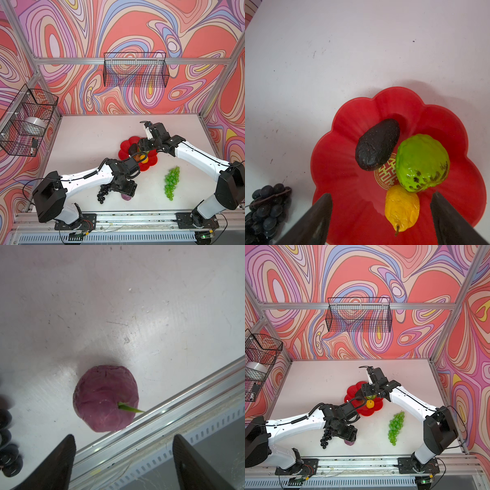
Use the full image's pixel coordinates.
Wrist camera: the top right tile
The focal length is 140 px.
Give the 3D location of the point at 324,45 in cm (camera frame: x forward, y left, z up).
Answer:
(36.9, 10.7, 18.7)

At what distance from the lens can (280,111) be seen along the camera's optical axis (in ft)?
1.187

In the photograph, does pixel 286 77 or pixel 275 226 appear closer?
pixel 275 226

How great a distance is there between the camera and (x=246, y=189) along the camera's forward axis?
1.114 feet

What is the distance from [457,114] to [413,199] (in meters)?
0.156

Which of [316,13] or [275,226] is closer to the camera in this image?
[275,226]

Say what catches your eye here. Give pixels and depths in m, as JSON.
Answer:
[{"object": "red scalloped fruit bowl", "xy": [342, 127], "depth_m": 0.253}, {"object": "blackish avocado", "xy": [377, 145], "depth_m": 0.208}, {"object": "lime-green lumpy fruit", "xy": [422, 162], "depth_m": 0.164}, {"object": "small yellow-orange fruit", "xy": [402, 208], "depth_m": 0.180}]

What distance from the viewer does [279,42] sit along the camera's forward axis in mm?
426

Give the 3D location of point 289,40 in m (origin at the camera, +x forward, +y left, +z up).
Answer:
(0.415, 0.218, 0.218)

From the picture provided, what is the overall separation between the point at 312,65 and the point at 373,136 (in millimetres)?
262

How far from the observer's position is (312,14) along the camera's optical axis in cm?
41.1

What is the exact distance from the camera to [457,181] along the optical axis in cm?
18.5

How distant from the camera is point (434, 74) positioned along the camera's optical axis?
25.9cm

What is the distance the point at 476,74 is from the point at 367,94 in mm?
212

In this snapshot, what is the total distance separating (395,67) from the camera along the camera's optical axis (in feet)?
0.951

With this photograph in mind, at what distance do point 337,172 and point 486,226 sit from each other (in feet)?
0.802

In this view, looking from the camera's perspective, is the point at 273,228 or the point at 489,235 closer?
the point at 489,235

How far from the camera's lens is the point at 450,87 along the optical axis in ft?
0.799
